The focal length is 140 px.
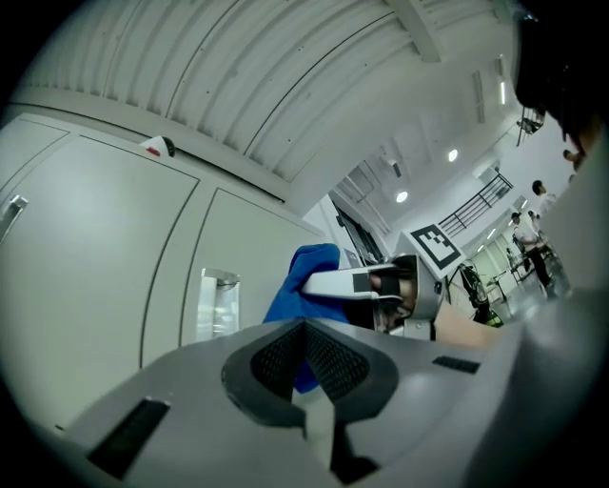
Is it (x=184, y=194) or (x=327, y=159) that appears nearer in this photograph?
(x=184, y=194)

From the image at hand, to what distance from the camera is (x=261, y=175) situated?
1.14 metres

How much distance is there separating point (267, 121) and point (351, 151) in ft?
2.27

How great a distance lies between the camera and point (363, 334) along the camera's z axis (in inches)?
3.00

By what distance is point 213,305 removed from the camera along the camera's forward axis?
12.3cm

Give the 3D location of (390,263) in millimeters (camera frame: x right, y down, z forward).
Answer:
(90, 18, 134)

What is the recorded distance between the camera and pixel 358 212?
4.68 m

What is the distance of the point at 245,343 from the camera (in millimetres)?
66

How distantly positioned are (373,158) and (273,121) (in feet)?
12.97

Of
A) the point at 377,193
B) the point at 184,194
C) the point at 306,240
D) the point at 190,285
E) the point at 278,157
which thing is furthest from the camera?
the point at 377,193

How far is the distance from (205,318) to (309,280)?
0.11m

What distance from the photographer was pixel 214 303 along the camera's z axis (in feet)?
0.41

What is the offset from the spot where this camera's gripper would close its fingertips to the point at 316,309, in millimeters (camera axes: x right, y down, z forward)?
(6, 12, 32)

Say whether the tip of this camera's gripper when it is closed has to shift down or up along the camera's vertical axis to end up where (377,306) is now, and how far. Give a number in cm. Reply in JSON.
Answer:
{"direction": "down", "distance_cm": 2.4}

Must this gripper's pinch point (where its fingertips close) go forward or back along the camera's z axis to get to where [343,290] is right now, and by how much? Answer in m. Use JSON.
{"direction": "forward", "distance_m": 0.024}

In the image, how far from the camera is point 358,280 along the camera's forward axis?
0.13m

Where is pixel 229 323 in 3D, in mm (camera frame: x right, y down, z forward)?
(-73, 77, 125)

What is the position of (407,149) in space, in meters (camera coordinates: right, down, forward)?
(3.214, -2.984, 3.344)

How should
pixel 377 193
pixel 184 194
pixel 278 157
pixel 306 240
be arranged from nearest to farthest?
pixel 184 194, pixel 306 240, pixel 278 157, pixel 377 193

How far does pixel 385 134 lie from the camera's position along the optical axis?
2.807ft

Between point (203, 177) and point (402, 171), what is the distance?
573.8cm

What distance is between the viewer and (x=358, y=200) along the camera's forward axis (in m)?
4.61

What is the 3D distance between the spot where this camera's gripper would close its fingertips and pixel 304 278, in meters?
0.05

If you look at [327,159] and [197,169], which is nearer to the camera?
[197,169]

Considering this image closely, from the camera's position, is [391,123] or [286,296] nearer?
[286,296]

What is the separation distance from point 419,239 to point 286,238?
0.680 ft

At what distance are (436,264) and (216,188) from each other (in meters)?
0.31
